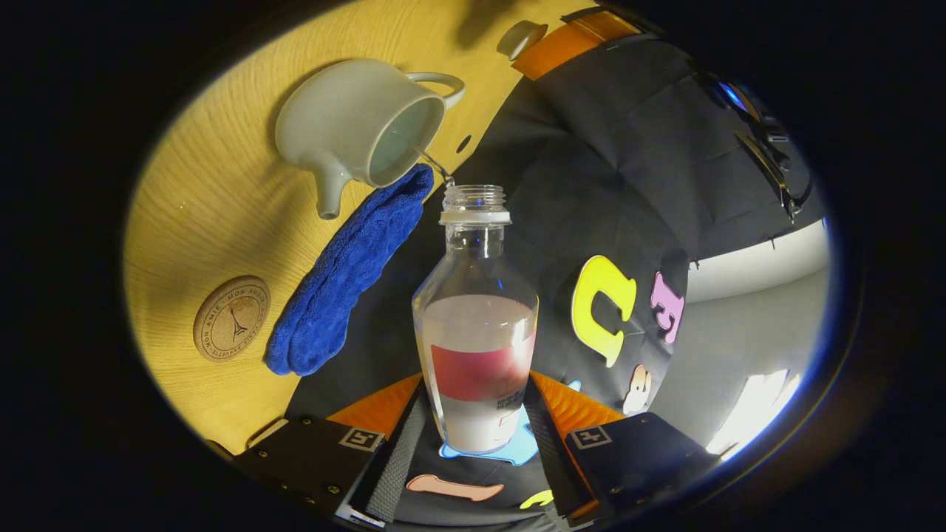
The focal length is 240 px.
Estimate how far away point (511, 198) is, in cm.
59.6
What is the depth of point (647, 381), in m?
0.742
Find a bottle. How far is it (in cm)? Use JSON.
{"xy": [474, 304], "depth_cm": 8.9}
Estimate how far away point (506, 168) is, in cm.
56.6
